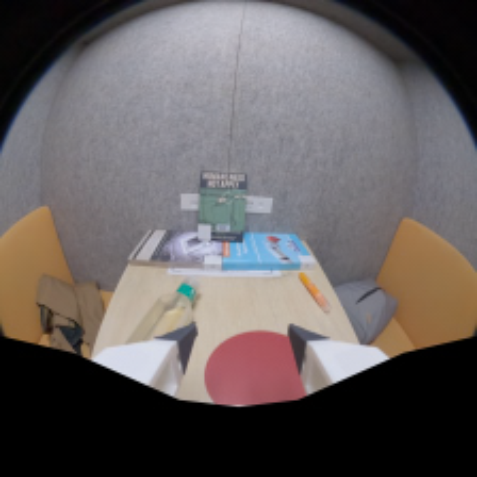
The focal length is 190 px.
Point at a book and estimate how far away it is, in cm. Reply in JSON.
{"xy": [222, 196], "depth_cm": 53.6}
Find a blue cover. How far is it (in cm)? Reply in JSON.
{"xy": [256, 250], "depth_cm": 52.5}
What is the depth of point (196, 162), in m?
0.522
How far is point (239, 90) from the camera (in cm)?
42.7
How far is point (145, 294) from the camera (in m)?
0.362
